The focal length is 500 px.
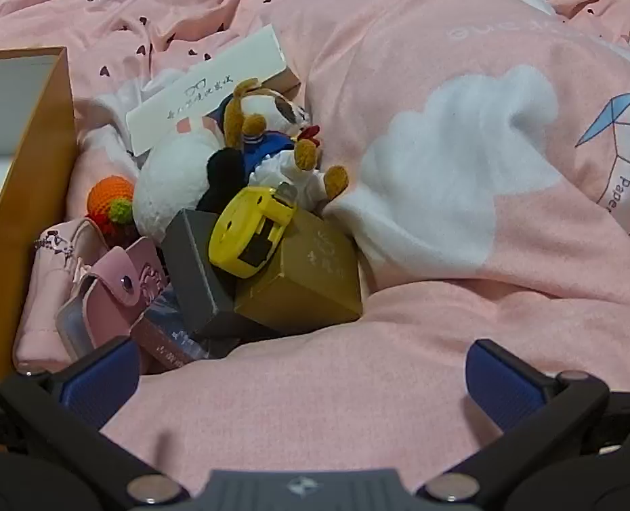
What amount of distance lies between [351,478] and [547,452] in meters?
0.031

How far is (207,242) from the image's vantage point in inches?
10.41

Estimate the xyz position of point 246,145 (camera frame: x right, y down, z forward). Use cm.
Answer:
(-4.1, -6.5, 29.0)

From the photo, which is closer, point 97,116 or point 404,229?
point 404,229

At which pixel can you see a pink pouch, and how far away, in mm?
(127, 284), 262 mm

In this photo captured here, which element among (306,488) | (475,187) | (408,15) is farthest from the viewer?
(408,15)

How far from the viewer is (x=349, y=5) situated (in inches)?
13.76

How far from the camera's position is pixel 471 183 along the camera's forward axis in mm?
205

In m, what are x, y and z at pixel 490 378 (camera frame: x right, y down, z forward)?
(0.042, 0.030, 0.111)

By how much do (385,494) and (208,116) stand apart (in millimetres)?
336

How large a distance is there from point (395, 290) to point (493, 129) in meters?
0.085

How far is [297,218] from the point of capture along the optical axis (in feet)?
0.821

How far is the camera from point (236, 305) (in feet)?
0.806

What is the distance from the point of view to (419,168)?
22.9 centimetres

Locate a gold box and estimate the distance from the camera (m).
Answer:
(307,281), 0.233 m

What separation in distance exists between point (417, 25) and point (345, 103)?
7.2 centimetres

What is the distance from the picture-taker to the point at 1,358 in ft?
0.677

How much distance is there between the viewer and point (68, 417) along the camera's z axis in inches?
2.77

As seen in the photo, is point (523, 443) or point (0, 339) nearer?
point (523, 443)

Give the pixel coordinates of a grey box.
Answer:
(196,272)
